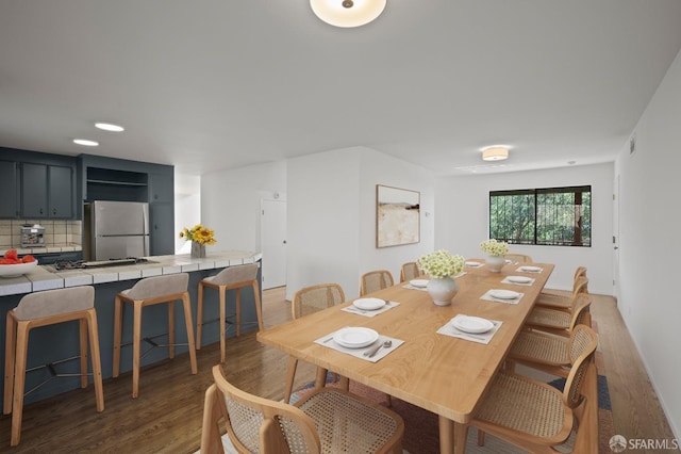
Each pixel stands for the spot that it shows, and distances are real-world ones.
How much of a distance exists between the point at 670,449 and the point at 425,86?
272cm

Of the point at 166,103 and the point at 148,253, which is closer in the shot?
the point at 166,103

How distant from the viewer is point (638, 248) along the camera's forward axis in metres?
3.13

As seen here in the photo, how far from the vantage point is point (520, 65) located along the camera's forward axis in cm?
209

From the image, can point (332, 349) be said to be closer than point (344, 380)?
Yes

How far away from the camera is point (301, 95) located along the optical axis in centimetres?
258

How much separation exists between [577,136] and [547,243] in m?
3.01

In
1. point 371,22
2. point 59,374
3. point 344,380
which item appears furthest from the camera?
point 59,374

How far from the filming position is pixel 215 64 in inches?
81.8

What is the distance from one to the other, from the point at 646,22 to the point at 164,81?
2.93 meters

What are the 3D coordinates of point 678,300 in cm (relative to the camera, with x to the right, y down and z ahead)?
(208, 45, 197)

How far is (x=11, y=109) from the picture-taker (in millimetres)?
2908

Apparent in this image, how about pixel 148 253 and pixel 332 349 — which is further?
pixel 148 253

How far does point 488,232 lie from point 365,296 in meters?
5.56

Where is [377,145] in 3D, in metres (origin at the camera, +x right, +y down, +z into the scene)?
(0.50, -1.10, 4.32)

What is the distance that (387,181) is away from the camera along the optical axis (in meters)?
4.96

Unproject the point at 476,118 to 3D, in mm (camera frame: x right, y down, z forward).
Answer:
(1345, -1071, 3174)

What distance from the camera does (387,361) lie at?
1255 millimetres

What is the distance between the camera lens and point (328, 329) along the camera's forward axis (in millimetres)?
1599

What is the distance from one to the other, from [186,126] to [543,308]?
12.9ft

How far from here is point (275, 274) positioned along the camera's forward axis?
6.29 meters

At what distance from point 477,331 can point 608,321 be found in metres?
3.87

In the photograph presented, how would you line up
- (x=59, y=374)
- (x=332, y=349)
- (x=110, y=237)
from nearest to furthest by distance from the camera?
(x=332, y=349) < (x=59, y=374) < (x=110, y=237)
